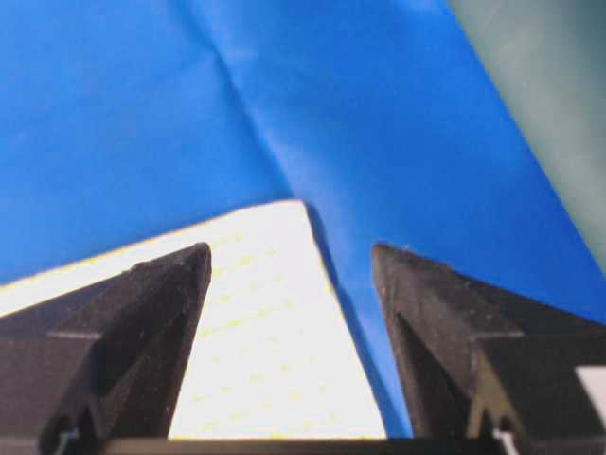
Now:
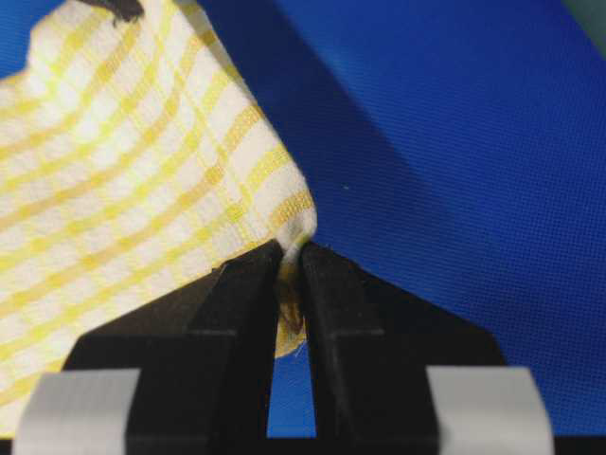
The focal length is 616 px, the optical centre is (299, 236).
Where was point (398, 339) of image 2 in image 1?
on the gripper
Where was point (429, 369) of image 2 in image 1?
on the gripper
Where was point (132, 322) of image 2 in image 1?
on the gripper
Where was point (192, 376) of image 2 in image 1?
on the gripper
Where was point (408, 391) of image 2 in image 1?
on the gripper
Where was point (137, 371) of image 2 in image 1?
on the gripper
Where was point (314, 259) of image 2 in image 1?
on the gripper
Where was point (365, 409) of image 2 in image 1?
on the gripper
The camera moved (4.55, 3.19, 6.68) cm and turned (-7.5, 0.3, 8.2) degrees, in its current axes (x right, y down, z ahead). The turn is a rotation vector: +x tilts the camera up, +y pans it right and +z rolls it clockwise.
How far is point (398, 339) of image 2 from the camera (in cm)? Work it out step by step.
Match in image 1: it moves with the camera, so can't triangulate
Estimated depth ≈ 8.7 cm
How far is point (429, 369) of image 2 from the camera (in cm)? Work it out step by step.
Match in image 1: it moves with the camera, so can't triangulate
Estimated depth ≈ 7.9 cm
